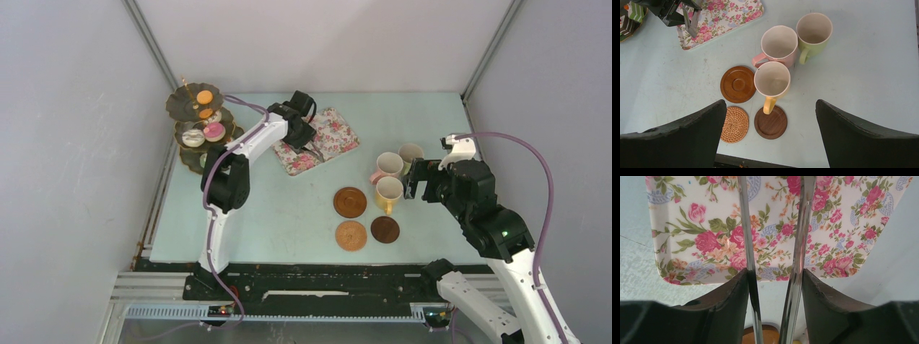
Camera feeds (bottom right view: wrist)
How far is the tray located at x=712, y=237 from the end of the gripper fingers?
1) 12.9 centimetres
2) 8.4 centimetres
3) 5.5 centimetres
Answer:
2
